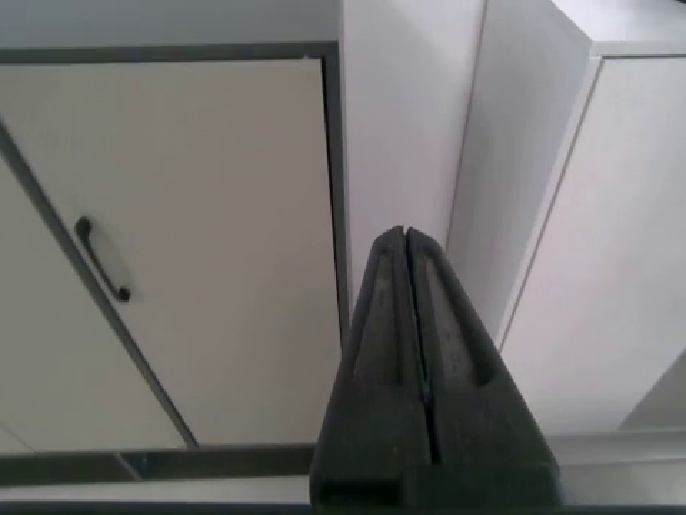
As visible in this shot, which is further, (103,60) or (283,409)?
(283,409)

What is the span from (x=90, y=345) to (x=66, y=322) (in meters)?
0.05

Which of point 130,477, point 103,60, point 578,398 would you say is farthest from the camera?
point 130,477

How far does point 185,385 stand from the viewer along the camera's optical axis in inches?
26.64

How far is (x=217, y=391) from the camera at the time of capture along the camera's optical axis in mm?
687

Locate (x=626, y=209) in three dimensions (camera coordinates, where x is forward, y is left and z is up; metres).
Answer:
(0.448, -0.281, 0.047)

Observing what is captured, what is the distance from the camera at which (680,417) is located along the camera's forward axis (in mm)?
814

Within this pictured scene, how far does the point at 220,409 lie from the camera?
2.405 ft

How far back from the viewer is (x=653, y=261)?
0.50 m

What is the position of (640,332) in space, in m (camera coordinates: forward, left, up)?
(0.596, -0.395, -0.099)

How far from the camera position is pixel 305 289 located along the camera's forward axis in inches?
21.11

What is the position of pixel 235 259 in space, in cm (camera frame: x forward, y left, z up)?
(50.3, 11.3, -0.2)

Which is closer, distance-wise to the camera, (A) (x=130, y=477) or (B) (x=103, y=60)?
(B) (x=103, y=60)

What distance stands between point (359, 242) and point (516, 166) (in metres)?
0.39

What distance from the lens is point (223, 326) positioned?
581 millimetres

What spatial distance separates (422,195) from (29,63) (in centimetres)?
56.9

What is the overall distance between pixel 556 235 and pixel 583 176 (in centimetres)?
7.3

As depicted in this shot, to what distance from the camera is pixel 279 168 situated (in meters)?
0.42

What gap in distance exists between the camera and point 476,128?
0.64 metres

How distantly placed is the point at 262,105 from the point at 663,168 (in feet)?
1.19

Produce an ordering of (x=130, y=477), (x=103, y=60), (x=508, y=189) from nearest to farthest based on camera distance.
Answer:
(x=103, y=60)
(x=508, y=189)
(x=130, y=477)

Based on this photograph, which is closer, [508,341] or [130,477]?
[508,341]

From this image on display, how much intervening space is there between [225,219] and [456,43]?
380 millimetres
